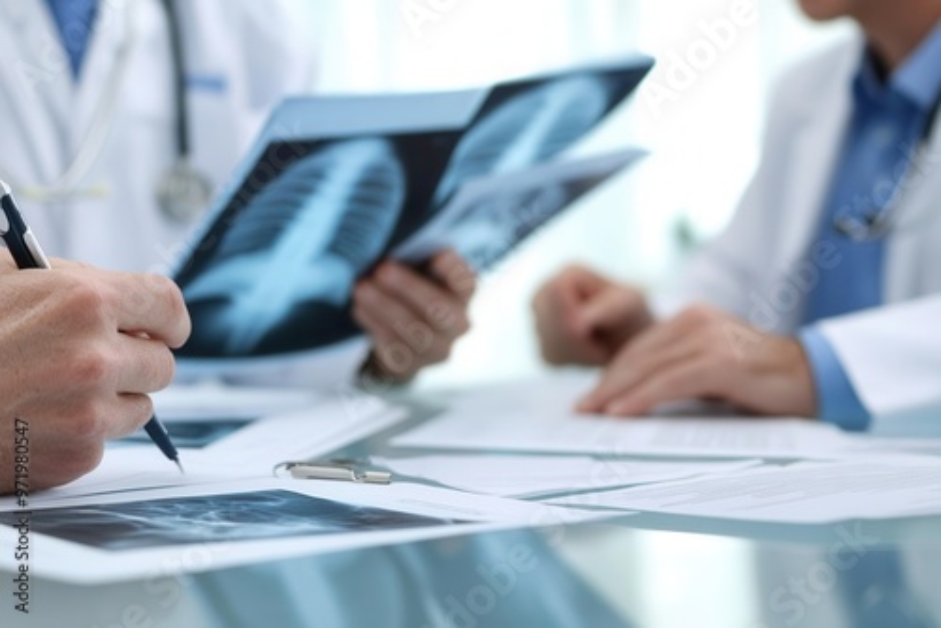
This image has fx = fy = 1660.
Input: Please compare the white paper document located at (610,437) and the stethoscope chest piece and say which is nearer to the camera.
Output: the white paper document
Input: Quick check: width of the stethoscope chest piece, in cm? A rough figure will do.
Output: 5 centimetres
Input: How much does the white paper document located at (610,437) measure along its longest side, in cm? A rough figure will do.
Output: 29 centimetres
